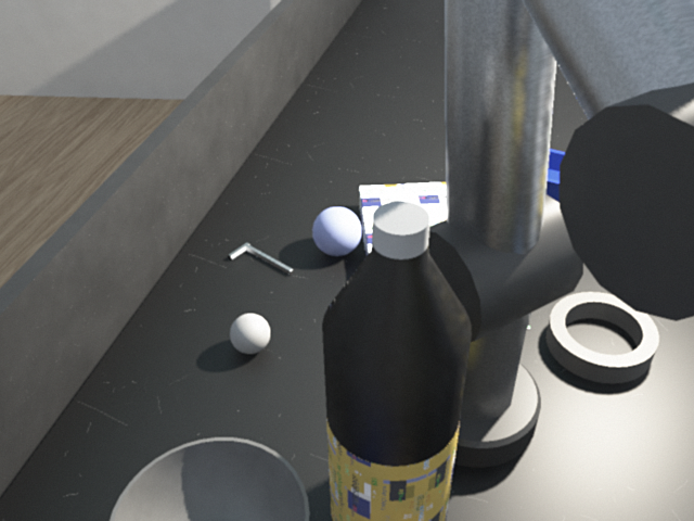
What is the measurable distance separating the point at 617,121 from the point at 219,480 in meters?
0.44

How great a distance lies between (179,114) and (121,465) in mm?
399

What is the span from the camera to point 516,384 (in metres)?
0.64

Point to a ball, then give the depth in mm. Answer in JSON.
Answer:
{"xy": [336, 231], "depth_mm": 801}

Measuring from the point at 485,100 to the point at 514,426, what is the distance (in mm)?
297

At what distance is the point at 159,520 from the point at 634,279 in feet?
1.39

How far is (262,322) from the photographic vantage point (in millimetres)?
706

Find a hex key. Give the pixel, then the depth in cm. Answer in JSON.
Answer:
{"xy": [261, 256], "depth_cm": 83.2}

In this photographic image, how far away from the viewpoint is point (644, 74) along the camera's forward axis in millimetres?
296

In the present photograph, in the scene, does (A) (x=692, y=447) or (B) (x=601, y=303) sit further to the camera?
(B) (x=601, y=303)

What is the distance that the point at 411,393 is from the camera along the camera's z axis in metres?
0.39

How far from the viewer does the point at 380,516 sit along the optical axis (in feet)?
1.55

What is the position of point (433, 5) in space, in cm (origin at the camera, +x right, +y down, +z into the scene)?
(17.8, -52.4, 146.5)

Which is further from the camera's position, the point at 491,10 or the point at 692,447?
the point at 692,447

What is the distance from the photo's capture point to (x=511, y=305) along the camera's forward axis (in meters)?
0.50

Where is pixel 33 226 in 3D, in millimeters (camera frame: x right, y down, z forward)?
(-1034, -113, 2363)

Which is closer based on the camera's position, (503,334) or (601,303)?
(503,334)

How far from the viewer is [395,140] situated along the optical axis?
1045 millimetres

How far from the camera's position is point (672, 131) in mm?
259
